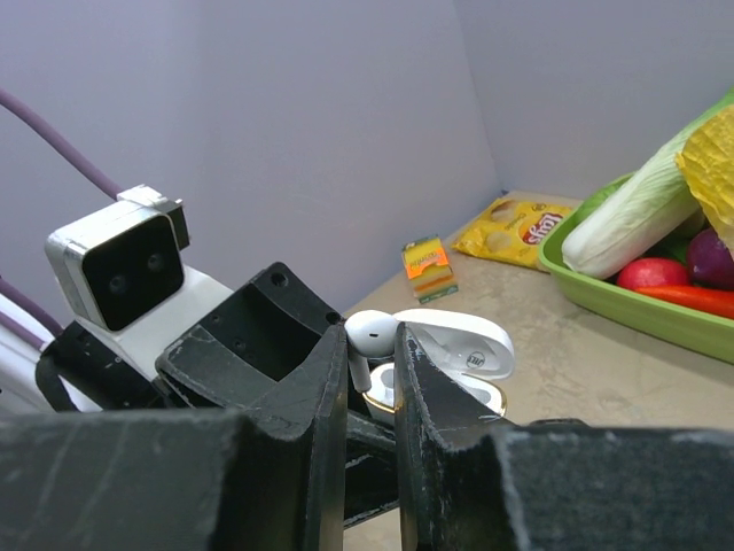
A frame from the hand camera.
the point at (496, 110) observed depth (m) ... 0.879
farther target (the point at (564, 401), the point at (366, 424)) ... point at (564, 401)
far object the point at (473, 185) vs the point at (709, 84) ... point at (473, 185)
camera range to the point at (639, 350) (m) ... 0.521
